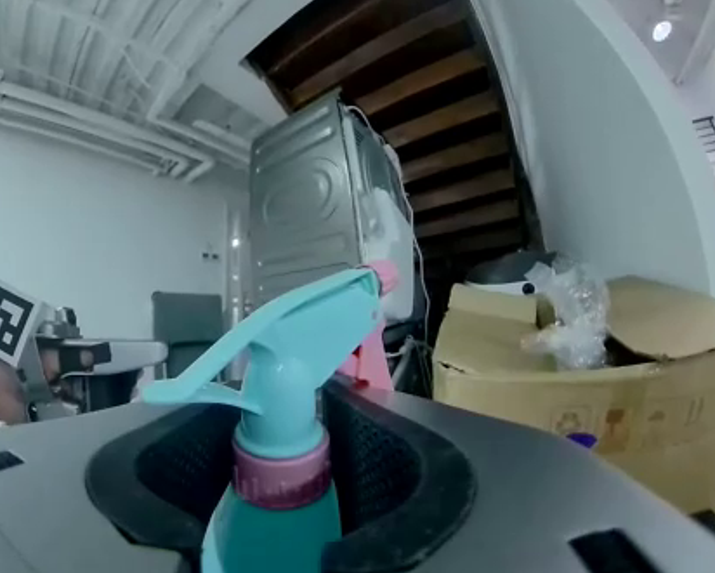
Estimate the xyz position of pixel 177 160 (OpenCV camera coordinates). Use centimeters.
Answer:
(-145.3, -103.6, 166.5)

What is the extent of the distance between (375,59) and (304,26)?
0.48 m

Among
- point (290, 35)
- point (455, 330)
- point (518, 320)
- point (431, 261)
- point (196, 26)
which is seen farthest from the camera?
point (431, 261)

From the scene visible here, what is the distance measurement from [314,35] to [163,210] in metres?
1.83

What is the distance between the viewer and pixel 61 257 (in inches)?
41.94

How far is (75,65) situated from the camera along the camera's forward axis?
0.69 meters

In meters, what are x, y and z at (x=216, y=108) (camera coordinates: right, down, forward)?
(-1.056, -1.403, 1.561)

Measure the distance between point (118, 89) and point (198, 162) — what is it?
89.2 centimetres

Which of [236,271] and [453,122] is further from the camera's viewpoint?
[236,271]

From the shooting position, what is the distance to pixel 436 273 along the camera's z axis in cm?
240.5

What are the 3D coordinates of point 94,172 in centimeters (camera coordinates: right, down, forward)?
(-197.6, -84.0, 123.7)

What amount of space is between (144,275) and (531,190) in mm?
3177

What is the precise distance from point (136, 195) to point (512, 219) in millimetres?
3075

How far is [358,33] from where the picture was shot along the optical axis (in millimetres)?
1090

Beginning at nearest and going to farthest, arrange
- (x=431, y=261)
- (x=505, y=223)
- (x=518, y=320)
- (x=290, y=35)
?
(x=518, y=320)
(x=290, y=35)
(x=505, y=223)
(x=431, y=261)

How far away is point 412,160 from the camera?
1.78 m

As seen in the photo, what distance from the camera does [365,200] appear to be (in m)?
0.82

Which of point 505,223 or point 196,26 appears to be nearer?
point 196,26

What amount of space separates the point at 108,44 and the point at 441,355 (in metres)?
2.27

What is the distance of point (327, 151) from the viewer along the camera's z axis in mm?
812

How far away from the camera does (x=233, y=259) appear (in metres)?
2.46

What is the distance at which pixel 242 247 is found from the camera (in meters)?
2.58
